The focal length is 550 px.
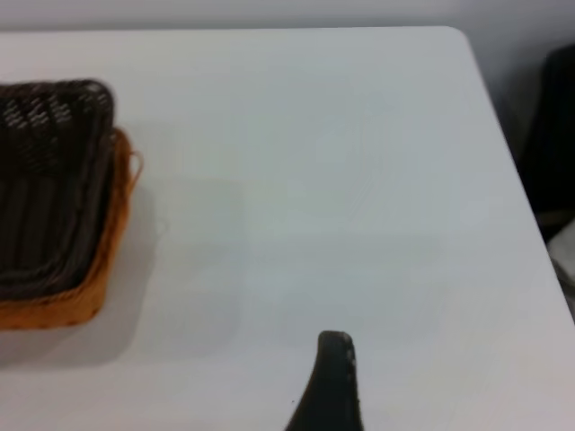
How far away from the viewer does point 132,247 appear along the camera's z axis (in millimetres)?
555

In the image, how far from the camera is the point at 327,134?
2.109 ft

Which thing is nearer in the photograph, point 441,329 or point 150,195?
point 441,329

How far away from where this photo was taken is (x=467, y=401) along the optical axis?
0.469 meters

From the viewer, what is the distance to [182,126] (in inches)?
25.56

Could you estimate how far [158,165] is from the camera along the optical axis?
24.20 inches

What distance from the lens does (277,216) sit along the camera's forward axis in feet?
1.891

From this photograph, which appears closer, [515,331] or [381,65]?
[515,331]

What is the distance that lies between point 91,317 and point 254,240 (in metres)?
0.171

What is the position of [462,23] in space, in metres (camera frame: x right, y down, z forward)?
(0.257, -0.283, 0.792)

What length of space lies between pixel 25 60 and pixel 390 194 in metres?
0.497

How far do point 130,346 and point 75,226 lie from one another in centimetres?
14.6

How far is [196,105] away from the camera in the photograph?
66.9 centimetres

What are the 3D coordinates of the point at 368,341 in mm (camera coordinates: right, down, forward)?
(18, 26, 115)

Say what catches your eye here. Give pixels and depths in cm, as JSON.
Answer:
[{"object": "black basket", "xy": [49, 180], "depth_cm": 55.5}, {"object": "brown basket", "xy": [99, 269], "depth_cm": 44.2}]

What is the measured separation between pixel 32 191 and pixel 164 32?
31.3 centimetres

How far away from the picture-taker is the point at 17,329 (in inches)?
19.59
